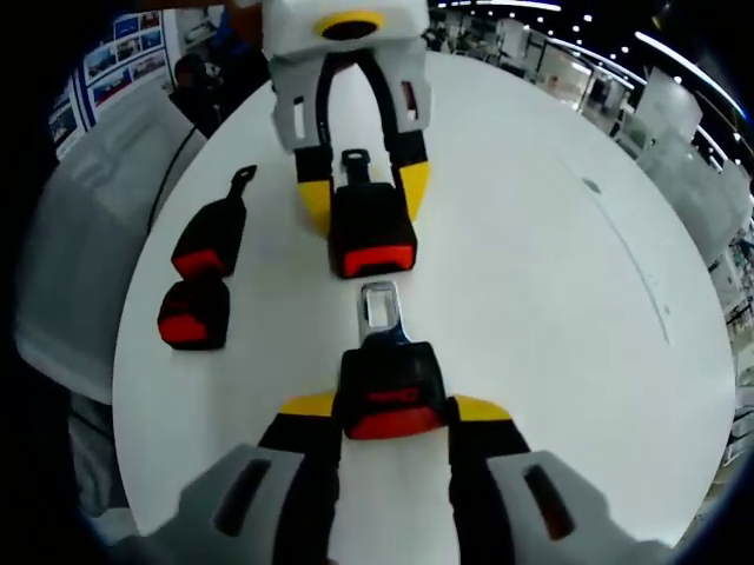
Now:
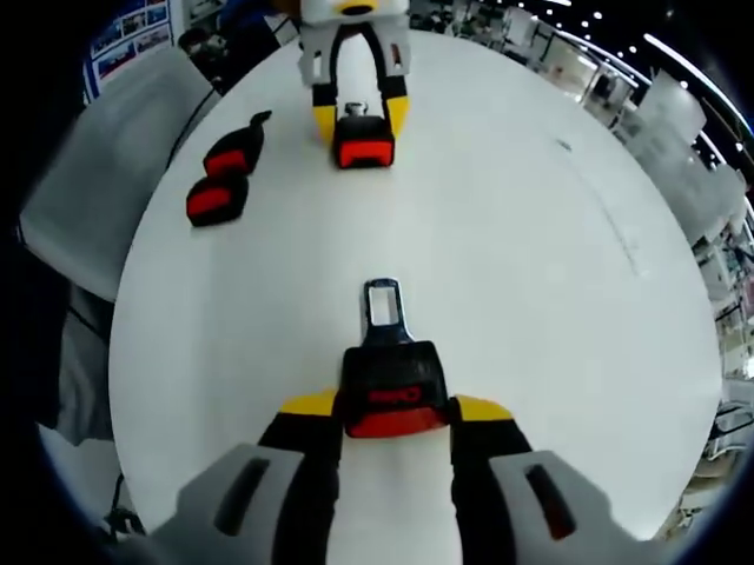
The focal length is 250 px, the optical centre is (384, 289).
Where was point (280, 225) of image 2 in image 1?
[274, 365]
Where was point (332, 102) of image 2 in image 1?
[326, 174]
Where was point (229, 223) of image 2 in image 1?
[213, 350]
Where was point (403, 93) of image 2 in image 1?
[422, 157]
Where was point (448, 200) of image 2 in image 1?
[482, 315]
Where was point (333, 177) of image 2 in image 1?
[335, 286]
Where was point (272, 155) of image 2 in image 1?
[256, 241]
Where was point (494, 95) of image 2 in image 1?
[511, 129]
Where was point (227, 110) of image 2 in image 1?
[211, 160]
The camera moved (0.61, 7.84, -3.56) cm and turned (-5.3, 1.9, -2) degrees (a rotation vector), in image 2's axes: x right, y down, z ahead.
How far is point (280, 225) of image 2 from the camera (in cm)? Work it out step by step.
Match in image 1: (274, 365)
Lens distortion: too large to triangulate
Depth by eye ≈ 17.1 cm
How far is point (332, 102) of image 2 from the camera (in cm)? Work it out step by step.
Match in image 1: (326, 174)
Lens distortion: too large to triangulate
Depth by eye ≈ 16.8 cm
